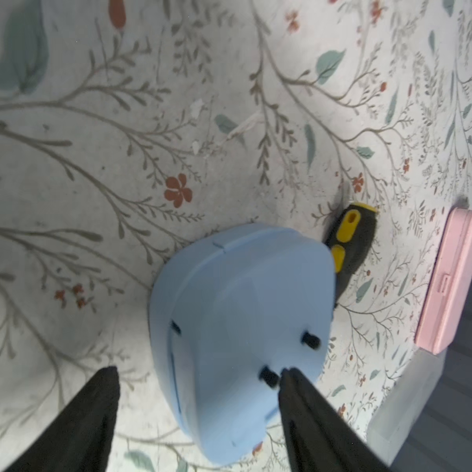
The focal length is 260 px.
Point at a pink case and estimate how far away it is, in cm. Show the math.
Location: (453, 282)
Edge pixels: (431, 352), (471, 209)
Span in pixels = sqrt((471 - 431)^2 + (352 - 209)^2) = 148 px
Real span: about 20.0 cm
Distance from the camera = focal length * real span / span in pixels = 260 * 20.0 / 148 = 35.1 cm
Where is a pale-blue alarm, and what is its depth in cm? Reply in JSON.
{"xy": [240, 310], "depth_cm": 10.1}
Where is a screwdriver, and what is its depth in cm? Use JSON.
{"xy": [349, 237], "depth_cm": 18.6}
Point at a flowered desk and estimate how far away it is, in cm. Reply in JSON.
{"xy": [0, 285], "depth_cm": 8.8}
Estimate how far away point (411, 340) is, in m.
0.416
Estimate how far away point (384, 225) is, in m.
0.260
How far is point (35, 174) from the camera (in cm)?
8.7
